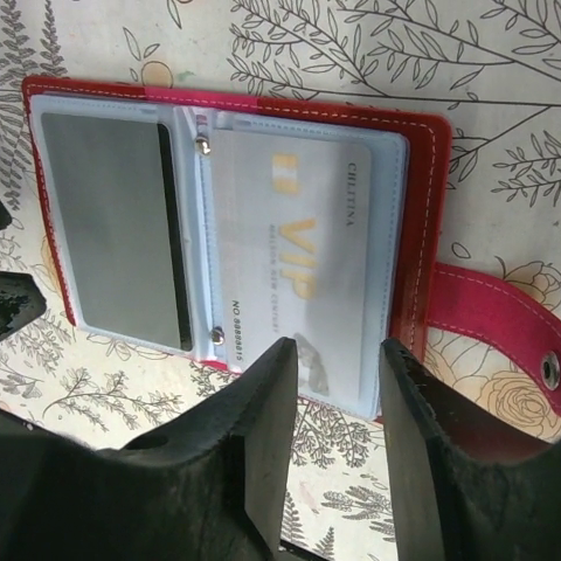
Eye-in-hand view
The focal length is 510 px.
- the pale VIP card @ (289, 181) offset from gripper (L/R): 0.6in to the left
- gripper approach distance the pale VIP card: 1.5in
